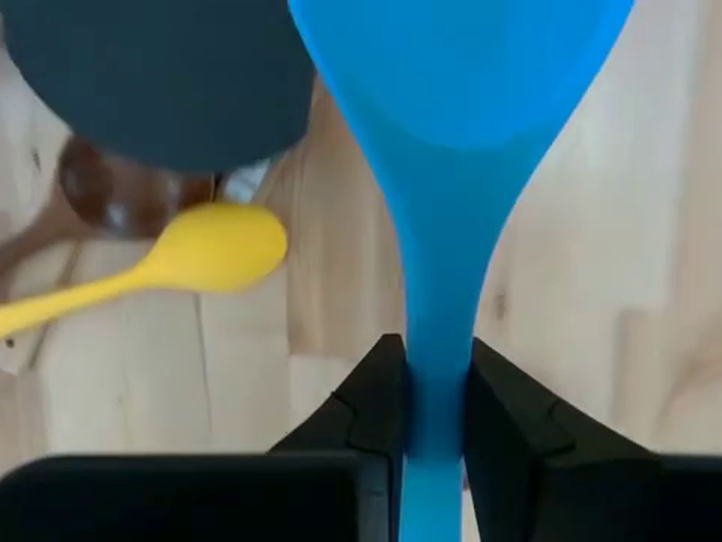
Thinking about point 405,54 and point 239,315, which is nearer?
point 405,54

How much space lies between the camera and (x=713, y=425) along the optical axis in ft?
0.72

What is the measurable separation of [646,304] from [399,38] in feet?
0.65

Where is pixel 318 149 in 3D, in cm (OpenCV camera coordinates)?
(-1.9, -5.5, 22.3)

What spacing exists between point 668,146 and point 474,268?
174 mm

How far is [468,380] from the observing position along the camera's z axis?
0.274 ft

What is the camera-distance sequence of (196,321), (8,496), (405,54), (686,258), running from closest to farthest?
(8,496)
(405,54)
(686,258)
(196,321)

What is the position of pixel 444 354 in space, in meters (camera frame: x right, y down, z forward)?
(0.014, 0.014, 0.083)

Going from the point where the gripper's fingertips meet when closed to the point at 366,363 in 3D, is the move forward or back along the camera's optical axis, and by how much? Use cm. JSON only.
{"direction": "back", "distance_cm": 2.1}

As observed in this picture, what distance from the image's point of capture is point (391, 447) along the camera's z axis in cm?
6.4

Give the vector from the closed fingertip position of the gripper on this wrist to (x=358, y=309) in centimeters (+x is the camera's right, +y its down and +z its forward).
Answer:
(-1.7, -0.1, 12.6)

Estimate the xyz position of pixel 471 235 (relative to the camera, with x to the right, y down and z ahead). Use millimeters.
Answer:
(18, -6, 77)

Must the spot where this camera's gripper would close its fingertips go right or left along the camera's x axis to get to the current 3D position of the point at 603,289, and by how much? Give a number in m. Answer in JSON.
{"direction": "right", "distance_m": 0.094}

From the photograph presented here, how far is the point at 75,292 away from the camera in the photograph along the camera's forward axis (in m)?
0.24

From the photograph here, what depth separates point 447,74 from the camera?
0.07 m

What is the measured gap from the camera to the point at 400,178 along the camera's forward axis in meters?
0.07

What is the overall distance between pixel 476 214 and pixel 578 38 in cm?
2.8

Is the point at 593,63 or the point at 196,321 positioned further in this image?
the point at 196,321

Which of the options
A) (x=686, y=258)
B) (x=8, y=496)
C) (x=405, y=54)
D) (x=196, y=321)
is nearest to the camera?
(x=8, y=496)

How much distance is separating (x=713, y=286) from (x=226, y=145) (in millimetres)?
216

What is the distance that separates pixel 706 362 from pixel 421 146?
0.21m

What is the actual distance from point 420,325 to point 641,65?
7.16 inches

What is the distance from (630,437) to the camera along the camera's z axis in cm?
22.7

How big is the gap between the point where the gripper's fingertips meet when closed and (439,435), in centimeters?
2.4

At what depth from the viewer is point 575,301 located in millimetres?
219

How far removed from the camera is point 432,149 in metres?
0.07

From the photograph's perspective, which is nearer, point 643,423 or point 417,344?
point 417,344
